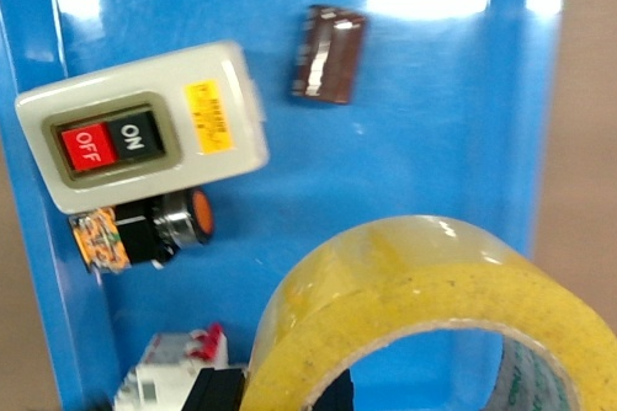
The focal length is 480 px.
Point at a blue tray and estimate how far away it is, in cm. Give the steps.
Position in the image: (439, 134)
Edges: (9, 171), (538, 171)
Apparent size = 538 - 9 = 529 px
Real size ≈ 26.3 cm
Depth = focal length * real size / apparent size = 480 * 26.3 / 529 = 23.9 cm
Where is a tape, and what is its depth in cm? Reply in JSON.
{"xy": [394, 278], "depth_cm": 10.4}
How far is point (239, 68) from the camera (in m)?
0.207
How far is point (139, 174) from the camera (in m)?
0.211
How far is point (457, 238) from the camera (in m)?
0.119
